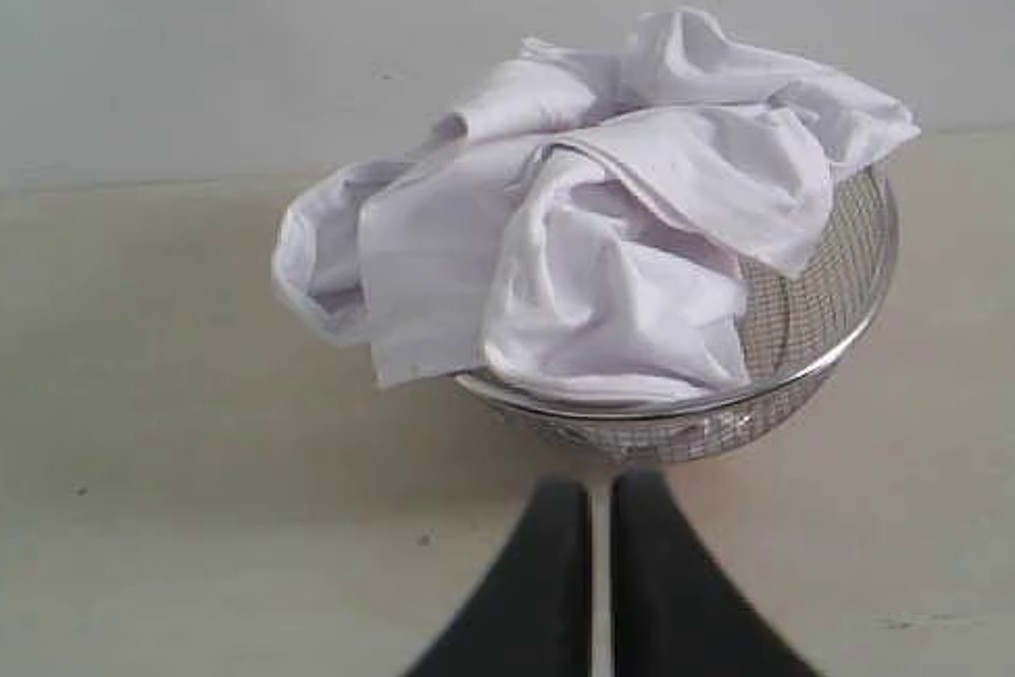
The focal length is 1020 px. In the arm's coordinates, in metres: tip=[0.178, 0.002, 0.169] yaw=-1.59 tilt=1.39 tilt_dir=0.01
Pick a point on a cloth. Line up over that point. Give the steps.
Cloth: at (570, 228)
Spot straight below the gripper: below the image
Offset right in the image ≈ -0.020 m
Offset up in the image ≈ 0.242 m
Image right, in the arm's axes = (cos(yaw), sin(yaw)) = (cos(-1.59), sin(-1.59)) = (-0.019, -1.000)
Image up, in the arm's axes = (-sin(yaw), cos(yaw)) = (1.000, -0.019)
Move = offset right * image right + offset up * image up = -0.020 * (-0.019, -1.000) + 0.242 * (1.000, -0.019) = (0.242, 0.015) m
Target = tip + move = (0.178, 0.002) + (0.242, 0.015) = (0.420, 0.017) m
Distance to move = sqrt(0.242^2 + 0.015^2) = 0.242 m
Lined up before the move (within 0.02 m)? 0.242 >= 0.02, so no
